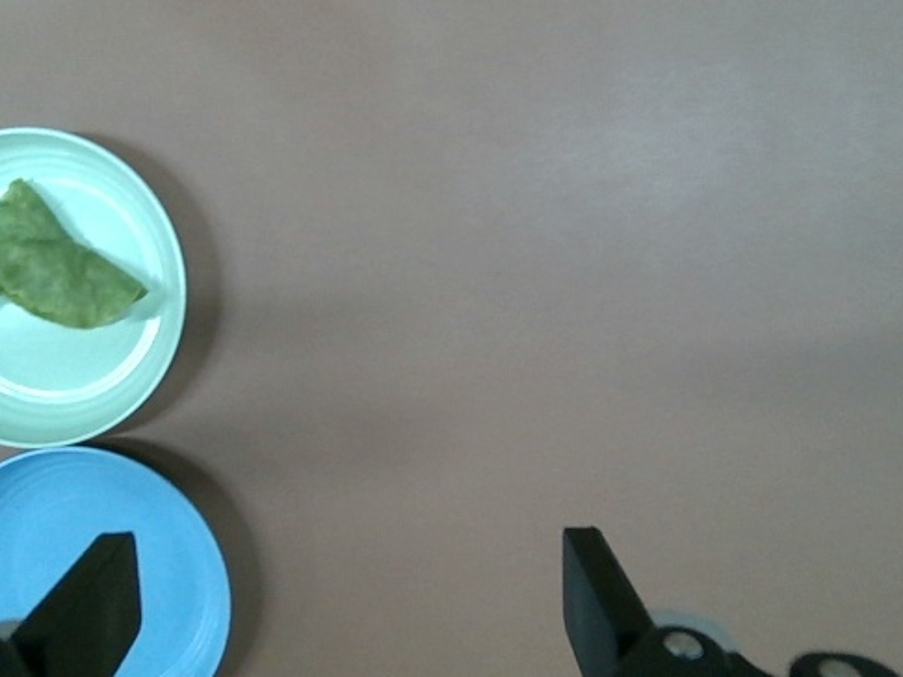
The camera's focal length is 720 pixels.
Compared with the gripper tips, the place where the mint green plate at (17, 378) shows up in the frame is higher.
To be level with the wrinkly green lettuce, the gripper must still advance 0.27 m.
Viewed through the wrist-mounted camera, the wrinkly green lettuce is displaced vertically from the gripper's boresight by 0.04 m up.
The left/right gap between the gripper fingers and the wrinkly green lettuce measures 0.21 m left.
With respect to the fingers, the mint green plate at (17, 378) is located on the left.
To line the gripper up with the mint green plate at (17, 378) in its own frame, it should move 0.23 m left and 0.04 m down.
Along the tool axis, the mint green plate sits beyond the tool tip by 0.30 m.
